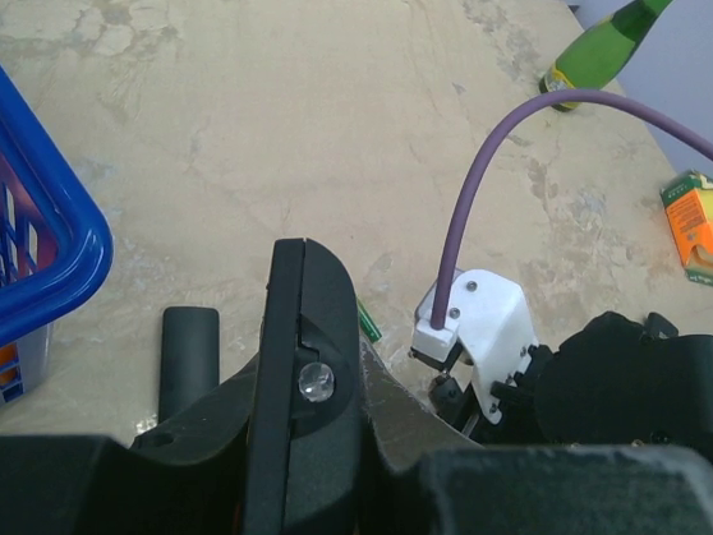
- Which one is closer to the lens, the point at (104, 9) or the point at (712, 220), in this image?
Options: the point at (712, 220) | the point at (104, 9)
- the point at (104, 9)
- What's the camera's distance to the point at (620, 155)?
Options: 676 millimetres | 1292 millimetres
- 676 millimetres
- Which is closest to the camera between the point at (26, 512) and the point at (648, 250)?
Options: the point at (26, 512) | the point at (648, 250)
- the point at (26, 512)
- Report the depth value at the point at (590, 282).
Options: 543 millimetres | 379 millimetres
- 543 millimetres
